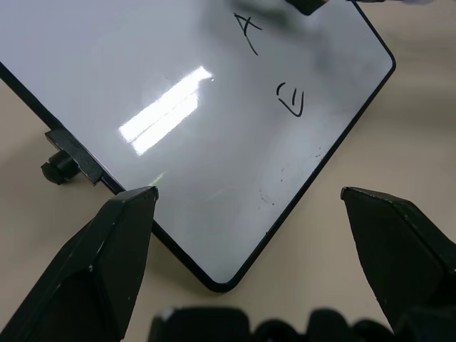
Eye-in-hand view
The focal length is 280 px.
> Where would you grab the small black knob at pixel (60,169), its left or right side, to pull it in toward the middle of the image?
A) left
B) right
B)
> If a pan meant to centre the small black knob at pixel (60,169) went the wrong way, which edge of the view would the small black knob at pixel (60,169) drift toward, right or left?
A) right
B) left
B)
